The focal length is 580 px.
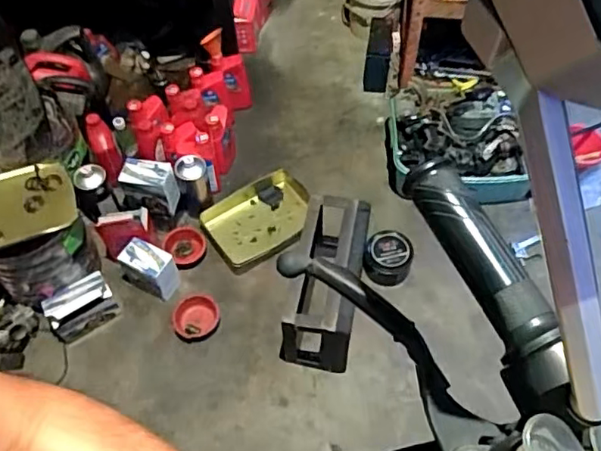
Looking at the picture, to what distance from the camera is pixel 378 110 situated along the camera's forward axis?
6.308ft

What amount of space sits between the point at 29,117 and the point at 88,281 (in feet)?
1.437

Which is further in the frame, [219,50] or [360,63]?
[360,63]

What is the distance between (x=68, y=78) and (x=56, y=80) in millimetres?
34

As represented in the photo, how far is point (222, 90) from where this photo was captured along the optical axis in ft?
6.282

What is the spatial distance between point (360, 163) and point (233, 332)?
691 millimetres

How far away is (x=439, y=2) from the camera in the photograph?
164.3 centimetres

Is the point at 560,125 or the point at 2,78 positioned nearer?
the point at 560,125

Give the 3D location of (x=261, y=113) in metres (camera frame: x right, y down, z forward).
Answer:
(-0.130, -0.373, 1.922)

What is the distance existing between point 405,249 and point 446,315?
22.4 cm

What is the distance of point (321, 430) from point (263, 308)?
352 millimetres

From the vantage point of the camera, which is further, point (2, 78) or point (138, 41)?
point (138, 41)

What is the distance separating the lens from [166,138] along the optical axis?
164.6cm

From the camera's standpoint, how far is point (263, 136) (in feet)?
6.187

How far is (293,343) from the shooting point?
1483 mm

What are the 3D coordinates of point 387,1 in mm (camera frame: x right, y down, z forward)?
(309, -790, 2031)

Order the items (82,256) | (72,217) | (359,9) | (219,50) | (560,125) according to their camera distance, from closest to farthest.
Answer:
(560,125) → (72,217) → (82,256) → (219,50) → (359,9)

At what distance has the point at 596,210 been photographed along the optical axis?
1761 mm

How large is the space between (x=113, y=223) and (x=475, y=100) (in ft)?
3.624

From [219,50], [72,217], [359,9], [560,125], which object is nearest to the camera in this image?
[560,125]

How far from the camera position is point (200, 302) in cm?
155.4

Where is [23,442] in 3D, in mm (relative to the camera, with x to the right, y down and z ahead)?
(-154, 121, 320)

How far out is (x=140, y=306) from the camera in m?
1.581
